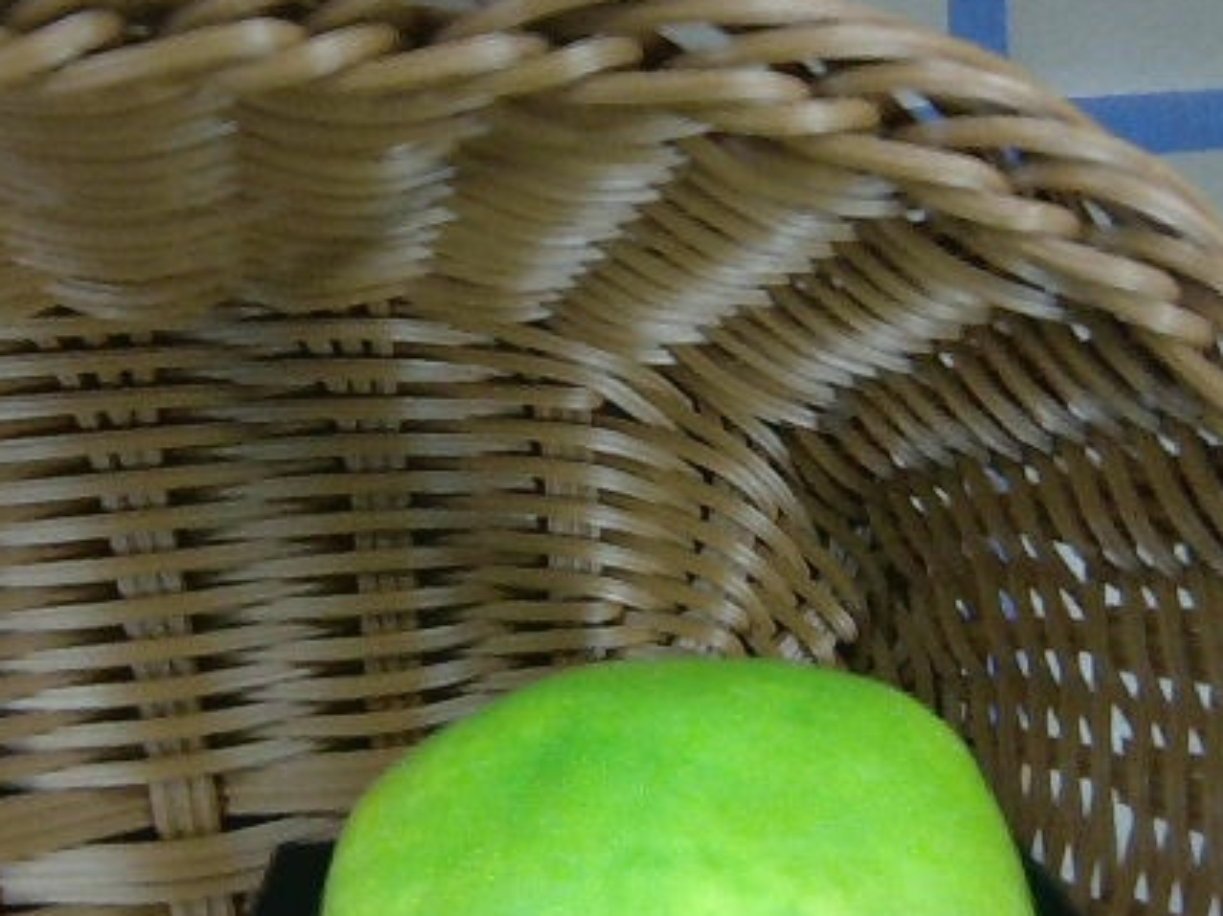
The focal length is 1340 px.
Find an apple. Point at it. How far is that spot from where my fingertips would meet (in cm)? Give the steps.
Where the fingertips would meet: at (643, 897), depth ≈ 16.0 cm
Apple: at (658, 882), depth ≈ 12.0 cm
Ahead = object depth − fingertip depth = 12.0 − 16.0 = -4.0 cm
Right of the fingertips ≈ -0.2 cm
Down from the fingertips ≈ -1.6 cm
Straight-line distance = √(ahead² + right² + down²) = √((-4.0)² + (-0.2)² + (-1.6)²) = 4.3 cm
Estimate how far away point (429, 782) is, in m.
0.138
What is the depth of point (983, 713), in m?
0.205
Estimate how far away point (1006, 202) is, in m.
0.133
